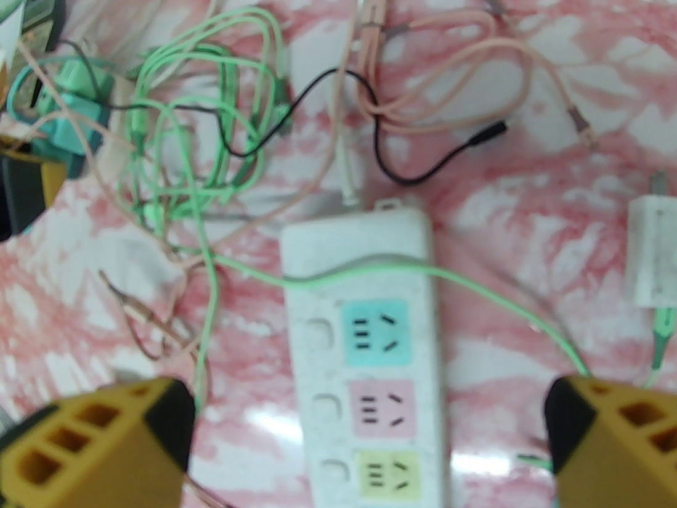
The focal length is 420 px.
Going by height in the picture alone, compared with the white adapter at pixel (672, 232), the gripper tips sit lower.
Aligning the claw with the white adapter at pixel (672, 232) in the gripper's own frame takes 0.149 m right and 0.001 m up.
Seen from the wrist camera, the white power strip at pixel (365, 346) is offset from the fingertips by 0.004 m left.
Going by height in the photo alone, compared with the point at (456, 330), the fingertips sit lower.
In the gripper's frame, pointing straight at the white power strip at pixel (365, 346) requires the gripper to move down.
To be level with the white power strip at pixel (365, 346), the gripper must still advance 0.089 m.
